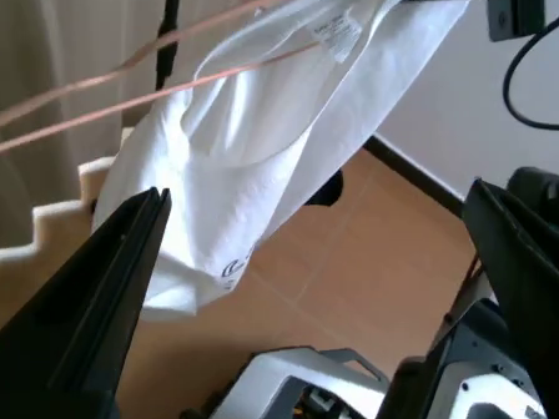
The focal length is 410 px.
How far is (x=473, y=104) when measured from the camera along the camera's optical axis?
1.478 m

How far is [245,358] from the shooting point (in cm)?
123.3

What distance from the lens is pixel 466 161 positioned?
1.630 m

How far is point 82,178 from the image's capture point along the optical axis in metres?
1.207

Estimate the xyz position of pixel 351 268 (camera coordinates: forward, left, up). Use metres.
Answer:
(1.513, -0.268, -0.221)

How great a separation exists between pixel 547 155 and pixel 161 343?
57.10 inches

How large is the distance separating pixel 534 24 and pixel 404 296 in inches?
51.99

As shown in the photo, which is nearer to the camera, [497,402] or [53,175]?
[497,402]

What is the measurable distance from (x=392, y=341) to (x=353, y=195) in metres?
0.603

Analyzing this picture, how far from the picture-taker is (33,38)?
732 millimetres

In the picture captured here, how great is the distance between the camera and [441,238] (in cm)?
171.8

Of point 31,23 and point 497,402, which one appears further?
point 31,23

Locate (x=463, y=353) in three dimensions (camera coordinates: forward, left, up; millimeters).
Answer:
(455, -210, -165)

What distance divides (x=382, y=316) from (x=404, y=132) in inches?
30.67

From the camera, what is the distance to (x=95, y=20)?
2.691 feet

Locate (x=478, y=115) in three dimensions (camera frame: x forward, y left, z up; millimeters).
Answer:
(1490, -737, 350)

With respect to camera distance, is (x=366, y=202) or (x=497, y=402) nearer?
(x=497, y=402)

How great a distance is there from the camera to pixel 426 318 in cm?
149.8

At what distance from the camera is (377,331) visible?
1.415m

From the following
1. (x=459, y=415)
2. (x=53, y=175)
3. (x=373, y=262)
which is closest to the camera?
(x=459, y=415)

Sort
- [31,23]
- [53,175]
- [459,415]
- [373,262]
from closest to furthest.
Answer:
1. [459,415]
2. [31,23]
3. [53,175]
4. [373,262]

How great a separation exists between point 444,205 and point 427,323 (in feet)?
1.871

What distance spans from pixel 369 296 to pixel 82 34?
3.891ft
